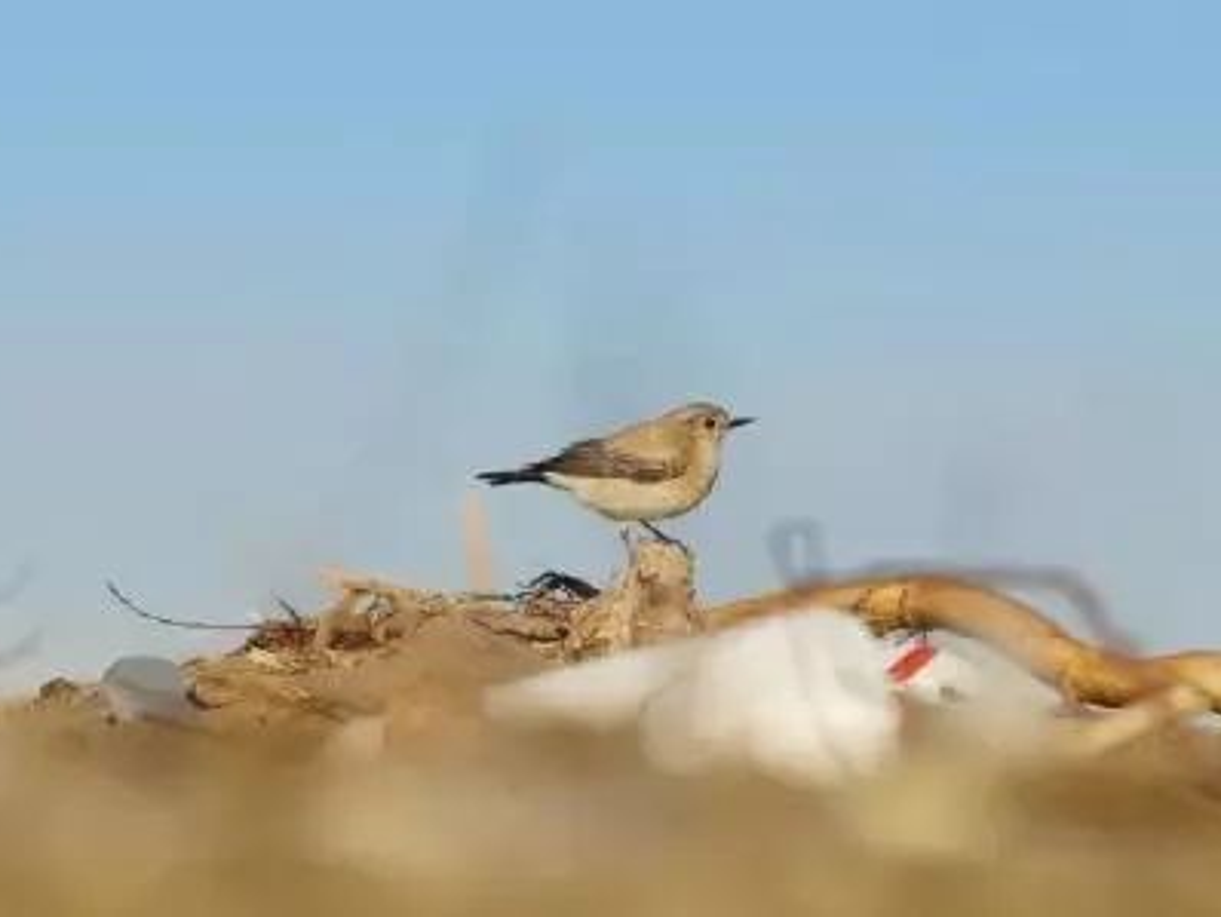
Given 4 m, is the white plastic debris at pixel (734, 697) nearer the camera than that? Return JSON.
Answer: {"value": true}
quick q: the weathered tree root at pixel (1127, 676) under 4 m from the cam? Return JSON.
Answer: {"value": true}
What depth does the camera see the spot at (747, 694) at? (in metres) No need to be exact. Return JSON.
Answer: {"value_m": 1.9}
Distance of the white plastic debris at pixel (734, 697) relative to the weathered tree root at pixel (1127, 676)? (in metres) No need to be exact. Return JSON.
Answer: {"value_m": 0.4}
i need the depth for the spot at (842, 660)
(in metres) No need to be exact. Return JSON.
Answer: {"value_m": 2.0}
